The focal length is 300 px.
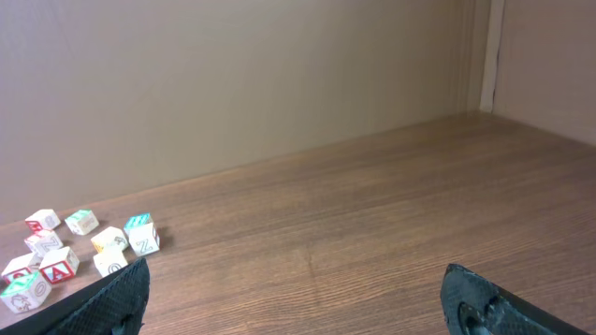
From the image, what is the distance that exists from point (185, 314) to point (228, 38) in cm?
44.4

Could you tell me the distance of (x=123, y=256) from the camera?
0.382 m

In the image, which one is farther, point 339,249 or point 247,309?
point 339,249

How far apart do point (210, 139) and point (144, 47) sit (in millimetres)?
197

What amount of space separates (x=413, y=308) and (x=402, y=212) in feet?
0.493

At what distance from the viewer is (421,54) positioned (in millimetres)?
635

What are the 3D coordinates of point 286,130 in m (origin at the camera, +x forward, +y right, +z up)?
(0.629, -0.023, 0.076)

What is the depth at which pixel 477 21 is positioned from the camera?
63.7 centimetres

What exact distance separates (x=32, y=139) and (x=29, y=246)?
201 mm

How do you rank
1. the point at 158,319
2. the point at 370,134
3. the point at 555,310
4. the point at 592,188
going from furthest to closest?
the point at 370,134 > the point at 592,188 > the point at 158,319 > the point at 555,310

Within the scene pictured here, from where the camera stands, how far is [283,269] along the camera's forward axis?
35.2cm

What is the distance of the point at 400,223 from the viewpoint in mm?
391

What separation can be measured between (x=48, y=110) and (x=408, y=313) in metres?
0.631

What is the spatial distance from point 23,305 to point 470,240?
0.527 m

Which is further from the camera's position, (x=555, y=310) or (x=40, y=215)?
(x=40, y=215)

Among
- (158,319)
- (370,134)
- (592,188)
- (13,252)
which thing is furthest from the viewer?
(370,134)

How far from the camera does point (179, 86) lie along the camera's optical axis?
0.550m

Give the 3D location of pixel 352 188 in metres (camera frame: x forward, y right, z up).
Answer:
(0.483, 0.086, -0.033)

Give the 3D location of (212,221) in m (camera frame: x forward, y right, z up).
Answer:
(0.464, -0.130, -0.083)

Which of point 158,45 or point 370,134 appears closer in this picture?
point 158,45

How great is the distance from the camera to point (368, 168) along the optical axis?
0.533 m

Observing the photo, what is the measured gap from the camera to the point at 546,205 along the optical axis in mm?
376

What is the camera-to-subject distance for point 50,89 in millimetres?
507
